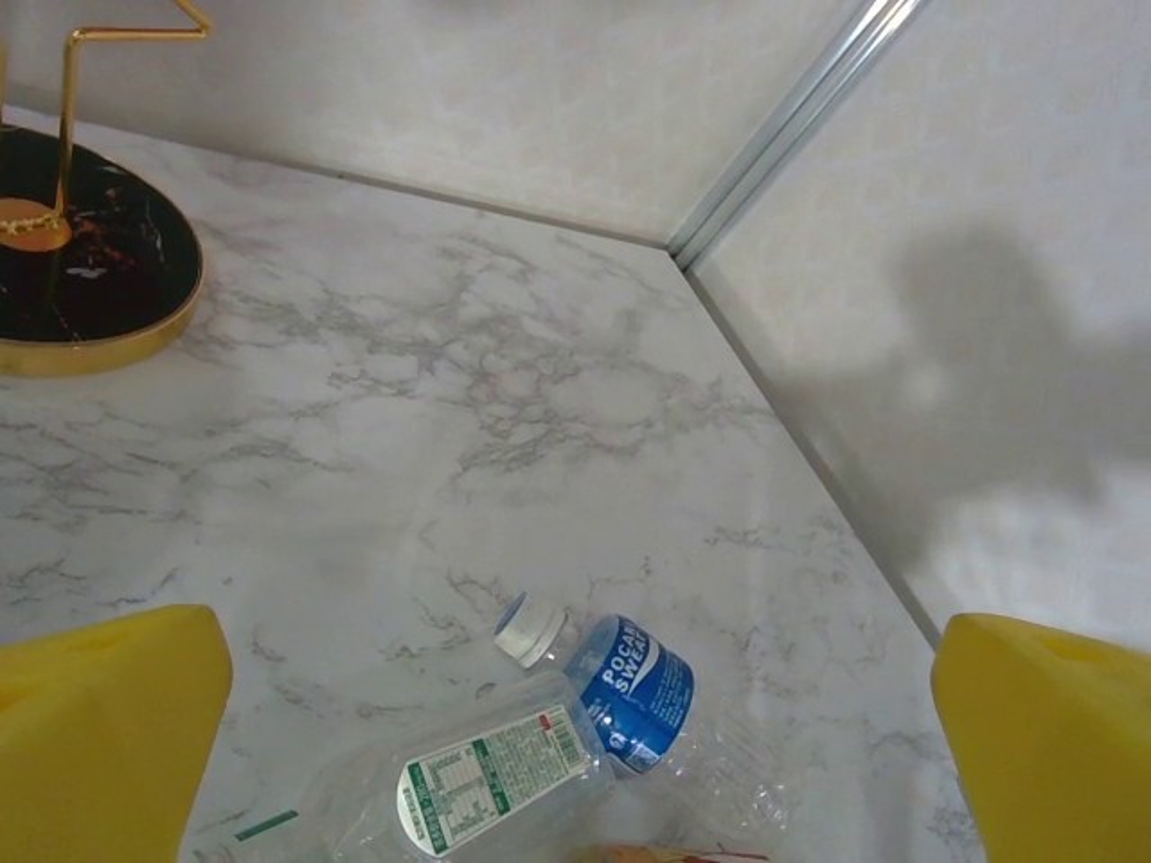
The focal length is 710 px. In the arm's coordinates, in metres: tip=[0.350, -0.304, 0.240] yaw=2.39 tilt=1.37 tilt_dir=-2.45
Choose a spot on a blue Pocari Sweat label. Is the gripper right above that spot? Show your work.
Blue Pocari Sweat label: at (621, 691)
Going straight down, the gripper lands: below the picture
Gap right in the picture ≈ 0.126 m
Gap up in the picture ≈ 0.098 m
Picture right, in the arm's axes = (cos(yaw), sin(yaw)) = (cos(2.39), sin(2.39)) = (-0.731, 0.683)
Picture up, in the arm's axes = (-sin(yaw), cos(yaw)) = (-0.683, -0.731)
Move = gap right * picture right + gap up * picture up = 0.126 * (-0.731, 0.683) + 0.098 * (-0.683, -0.731) = (-0.159, 0.014) m
Goal = tip + move = (0.350, -0.304) + (-0.159, 0.014) = (0.191, -0.290) m
Distance to move = sqrt((-0.159)^2 + 0.014^2) = 0.160 m
Lined up (within 0.02 m)? 0.160 >= 0.02, so no
